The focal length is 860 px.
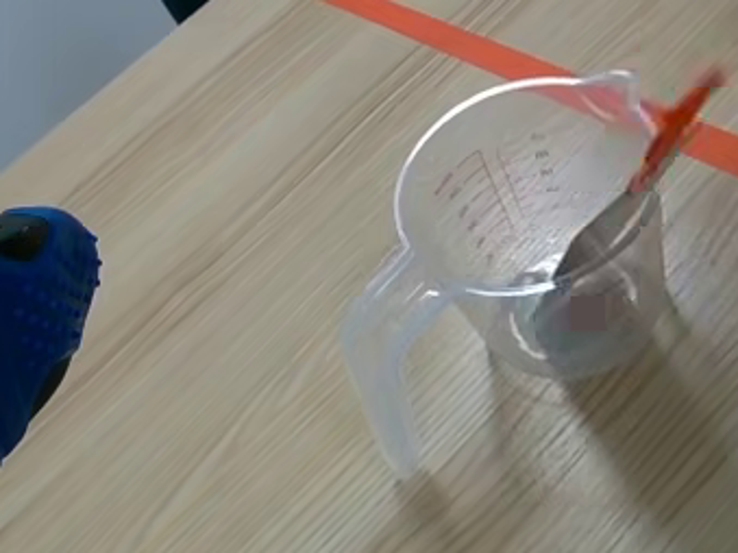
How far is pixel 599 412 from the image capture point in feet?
1.069

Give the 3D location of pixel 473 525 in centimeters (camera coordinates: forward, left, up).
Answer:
(32.0, -3.8, -9.1)

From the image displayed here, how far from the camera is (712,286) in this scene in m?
0.337

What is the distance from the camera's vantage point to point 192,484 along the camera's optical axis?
14.85 inches

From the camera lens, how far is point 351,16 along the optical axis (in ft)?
1.764

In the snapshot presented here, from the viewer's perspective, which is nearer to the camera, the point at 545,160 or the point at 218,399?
the point at 545,160

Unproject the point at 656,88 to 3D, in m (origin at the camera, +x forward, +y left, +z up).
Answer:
(0.407, -0.139, 0.091)

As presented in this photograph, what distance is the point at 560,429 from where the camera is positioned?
0.328m

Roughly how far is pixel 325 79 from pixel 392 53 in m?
0.044

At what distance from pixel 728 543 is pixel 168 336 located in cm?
27.0

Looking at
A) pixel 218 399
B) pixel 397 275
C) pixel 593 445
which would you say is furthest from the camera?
pixel 218 399

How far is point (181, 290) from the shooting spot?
0.449 meters

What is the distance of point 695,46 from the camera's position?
413 mm

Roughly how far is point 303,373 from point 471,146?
0.131 metres

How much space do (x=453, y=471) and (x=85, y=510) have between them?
0.171 m

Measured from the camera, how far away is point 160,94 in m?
0.568

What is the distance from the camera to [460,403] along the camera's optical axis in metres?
0.350

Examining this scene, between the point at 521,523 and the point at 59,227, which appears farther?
the point at 521,523

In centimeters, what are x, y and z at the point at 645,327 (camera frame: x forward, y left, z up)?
(32.8, -10.5, -1.9)

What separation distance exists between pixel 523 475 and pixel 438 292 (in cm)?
8.0

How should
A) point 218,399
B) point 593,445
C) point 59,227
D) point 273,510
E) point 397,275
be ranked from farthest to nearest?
point 218,399 → point 273,510 → point 593,445 → point 397,275 → point 59,227

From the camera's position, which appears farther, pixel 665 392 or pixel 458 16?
pixel 458 16

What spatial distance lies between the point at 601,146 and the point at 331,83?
227 millimetres
